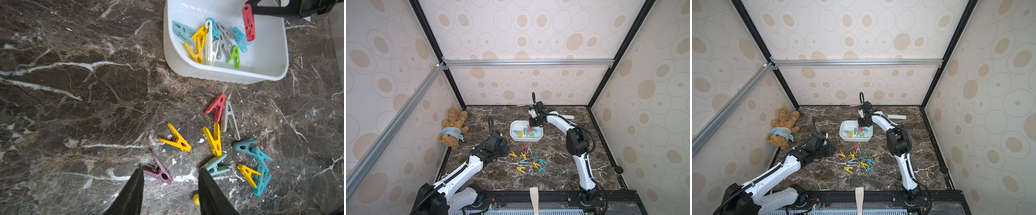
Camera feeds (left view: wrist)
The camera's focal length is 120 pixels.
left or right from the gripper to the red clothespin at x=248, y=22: right
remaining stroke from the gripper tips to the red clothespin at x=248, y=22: 7 inches
